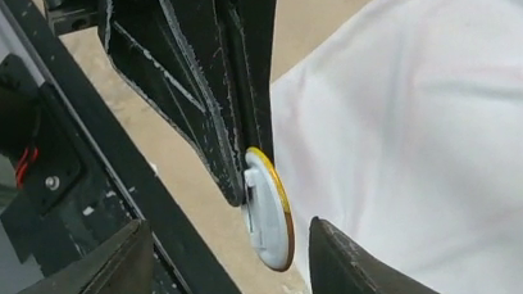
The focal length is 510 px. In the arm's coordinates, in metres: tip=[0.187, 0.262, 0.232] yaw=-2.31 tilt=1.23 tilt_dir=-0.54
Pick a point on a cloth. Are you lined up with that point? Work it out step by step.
Cloth: pixel (455, 129)
Where the gripper would land if lowered vertically: (264, 238)
Gap right in the image ≈ 0.052 m
Gap up in the image ≈ 0.095 m
Image right, in the arm's axes = (cos(yaw), sin(yaw)) = (cos(-2.31), sin(-2.31)) = (-0.674, -0.739)
Image up, in the arm's axes = (-sin(yaw), cos(yaw)) = (0.739, -0.674)
Move = gap right · image right + gap up · image up = 0.052 · (-0.674, -0.739) + 0.095 · (0.739, -0.674) = (0.035, -0.102) m
Goal = tip + move = (0.187, 0.262) + (0.035, -0.102) = (0.222, 0.160) m
Length of the move = √(0.035² + (-0.102)²) = 0.108 m
Lined up (within 0.02 m)? 0.108 ≥ 0.02, so no
